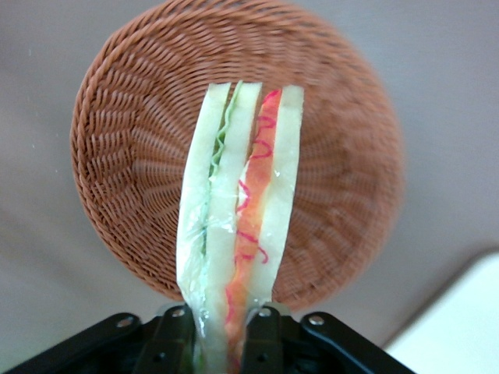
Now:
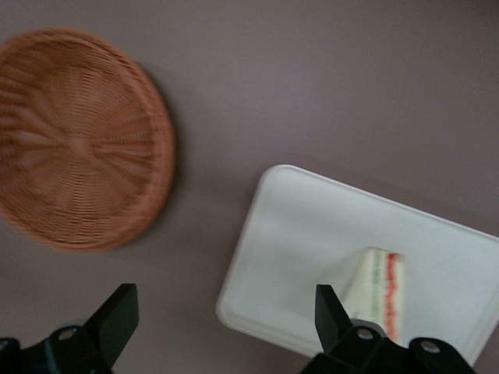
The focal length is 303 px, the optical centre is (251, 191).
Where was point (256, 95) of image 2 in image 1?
out of view
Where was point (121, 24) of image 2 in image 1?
out of view
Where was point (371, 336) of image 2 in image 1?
on the gripper
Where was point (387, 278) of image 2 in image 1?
out of view
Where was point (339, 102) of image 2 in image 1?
out of view
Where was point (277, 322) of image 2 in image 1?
out of view
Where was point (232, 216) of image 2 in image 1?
[412, 292]
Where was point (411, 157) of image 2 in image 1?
out of view
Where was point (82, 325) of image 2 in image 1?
on the gripper
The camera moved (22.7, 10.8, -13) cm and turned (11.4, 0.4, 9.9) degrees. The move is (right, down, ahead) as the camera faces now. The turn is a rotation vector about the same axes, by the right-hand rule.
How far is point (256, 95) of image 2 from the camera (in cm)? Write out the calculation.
Match in image 1: out of view, so can't triangulate
Depth: about 40.8 cm
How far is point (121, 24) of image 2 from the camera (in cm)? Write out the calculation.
Match in image 1: out of view, so can't triangulate
Depth: about 41.0 cm
